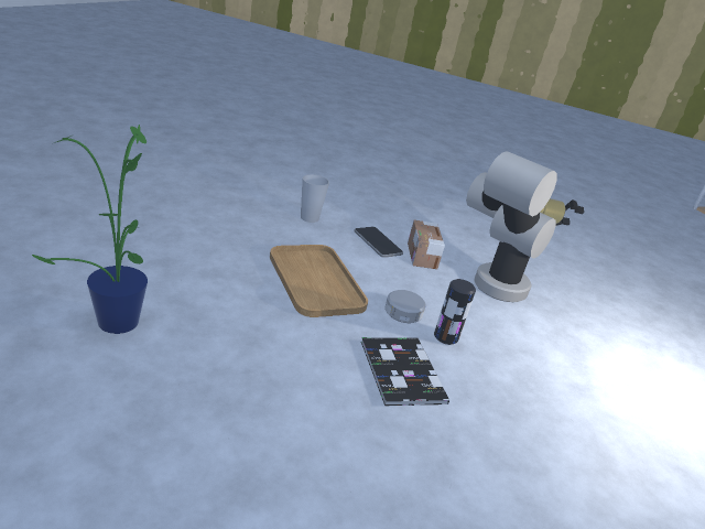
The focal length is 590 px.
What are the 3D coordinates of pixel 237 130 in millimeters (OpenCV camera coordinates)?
(-417, -485, 2129)

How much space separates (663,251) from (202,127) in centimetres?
159.3

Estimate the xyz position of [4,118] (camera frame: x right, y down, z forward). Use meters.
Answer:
(-1.094, -0.459, 1.830)

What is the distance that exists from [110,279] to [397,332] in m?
0.572

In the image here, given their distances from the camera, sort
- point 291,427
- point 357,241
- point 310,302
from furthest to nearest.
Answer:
point 357,241 → point 310,302 → point 291,427

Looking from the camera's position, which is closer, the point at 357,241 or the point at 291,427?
the point at 291,427

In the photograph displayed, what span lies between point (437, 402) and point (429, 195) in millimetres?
986

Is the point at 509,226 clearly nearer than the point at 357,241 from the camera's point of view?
Yes

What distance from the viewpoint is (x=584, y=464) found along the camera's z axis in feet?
3.314

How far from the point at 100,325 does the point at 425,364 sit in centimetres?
61.0

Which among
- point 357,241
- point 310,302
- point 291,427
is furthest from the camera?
point 357,241

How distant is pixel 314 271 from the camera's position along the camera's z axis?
1.379 meters

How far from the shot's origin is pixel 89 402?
3.005ft

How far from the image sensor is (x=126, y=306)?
3.388 ft

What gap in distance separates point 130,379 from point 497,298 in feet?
2.806

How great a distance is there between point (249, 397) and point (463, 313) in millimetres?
461

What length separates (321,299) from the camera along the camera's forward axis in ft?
4.214

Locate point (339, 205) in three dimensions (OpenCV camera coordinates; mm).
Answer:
(-37, -173, 1733)

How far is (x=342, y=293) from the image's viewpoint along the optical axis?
1.319 m

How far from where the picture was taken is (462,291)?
1167 millimetres

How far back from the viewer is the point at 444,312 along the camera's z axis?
1.206m

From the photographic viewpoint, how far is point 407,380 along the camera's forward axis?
109.2cm
